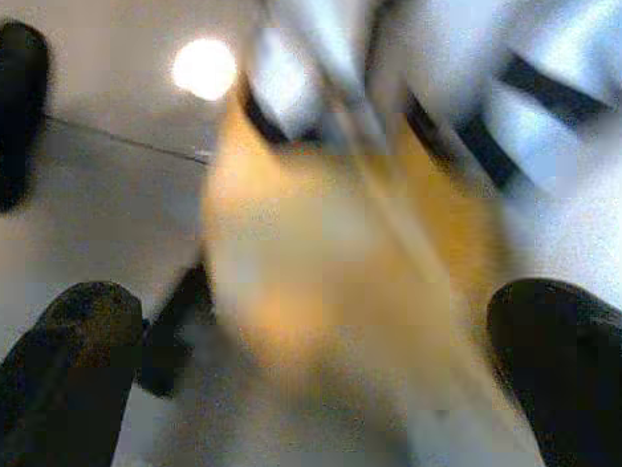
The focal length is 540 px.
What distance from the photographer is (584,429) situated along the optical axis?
0.079 metres

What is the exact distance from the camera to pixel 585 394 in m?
0.079

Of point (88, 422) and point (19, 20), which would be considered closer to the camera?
point (88, 422)

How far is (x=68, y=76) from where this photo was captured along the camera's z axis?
0.556 m

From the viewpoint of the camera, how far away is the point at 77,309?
0.080 metres

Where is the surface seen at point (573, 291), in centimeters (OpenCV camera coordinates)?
(4.3, 1.0, 9.1)

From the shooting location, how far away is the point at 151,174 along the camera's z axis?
56.6cm

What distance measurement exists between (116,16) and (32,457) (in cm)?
57.3

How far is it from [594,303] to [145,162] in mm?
533

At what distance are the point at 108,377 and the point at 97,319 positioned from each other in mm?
11

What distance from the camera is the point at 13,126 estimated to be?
524 mm

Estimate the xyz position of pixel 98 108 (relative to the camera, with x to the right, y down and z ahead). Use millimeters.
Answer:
(-223, -131, 562)

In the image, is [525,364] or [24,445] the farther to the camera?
[525,364]

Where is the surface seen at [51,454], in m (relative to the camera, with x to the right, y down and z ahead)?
(-0.031, 0.026, 0.061)

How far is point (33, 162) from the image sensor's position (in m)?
0.544

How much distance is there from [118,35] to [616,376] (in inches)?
22.77

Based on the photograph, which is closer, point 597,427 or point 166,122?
point 597,427

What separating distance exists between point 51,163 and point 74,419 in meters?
0.543

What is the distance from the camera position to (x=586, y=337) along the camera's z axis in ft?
0.257

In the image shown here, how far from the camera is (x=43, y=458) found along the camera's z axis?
0.059 meters

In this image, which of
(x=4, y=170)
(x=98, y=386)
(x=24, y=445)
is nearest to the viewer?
(x=24, y=445)

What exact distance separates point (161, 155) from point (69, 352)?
52.2 centimetres

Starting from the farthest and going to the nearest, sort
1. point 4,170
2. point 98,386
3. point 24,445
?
point 4,170 → point 98,386 → point 24,445
